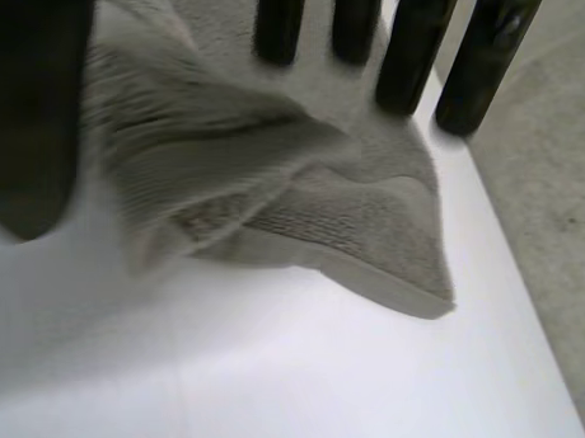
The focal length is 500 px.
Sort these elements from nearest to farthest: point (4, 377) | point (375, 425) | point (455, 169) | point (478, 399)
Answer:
point (4, 377) < point (375, 425) < point (478, 399) < point (455, 169)

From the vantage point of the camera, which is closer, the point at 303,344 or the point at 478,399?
the point at 303,344

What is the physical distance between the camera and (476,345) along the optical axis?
41.9 cm

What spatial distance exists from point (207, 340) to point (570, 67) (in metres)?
0.59

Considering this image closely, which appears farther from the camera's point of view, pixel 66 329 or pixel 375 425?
pixel 375 425

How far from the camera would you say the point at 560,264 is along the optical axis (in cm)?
60.1

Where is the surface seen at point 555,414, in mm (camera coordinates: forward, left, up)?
(515, -262, -195)

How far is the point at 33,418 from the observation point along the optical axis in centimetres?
14.2

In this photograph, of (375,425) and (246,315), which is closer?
(246,315)

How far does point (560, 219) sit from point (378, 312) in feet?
1.30

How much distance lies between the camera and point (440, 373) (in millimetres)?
346

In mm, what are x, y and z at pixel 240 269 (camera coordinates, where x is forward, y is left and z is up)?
(232, 24, -23)

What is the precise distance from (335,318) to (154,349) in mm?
121

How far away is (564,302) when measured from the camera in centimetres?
59.7

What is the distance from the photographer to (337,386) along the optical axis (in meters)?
0.26

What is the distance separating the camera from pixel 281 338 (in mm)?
237

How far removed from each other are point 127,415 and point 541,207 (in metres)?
0.58

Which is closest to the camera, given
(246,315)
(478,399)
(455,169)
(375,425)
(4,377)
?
(4,377)

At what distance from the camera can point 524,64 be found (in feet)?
2.08

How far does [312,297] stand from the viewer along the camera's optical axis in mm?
267

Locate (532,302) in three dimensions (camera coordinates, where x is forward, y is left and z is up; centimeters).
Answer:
(61.4, -28.7, -10.0)

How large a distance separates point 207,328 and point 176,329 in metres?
0.02
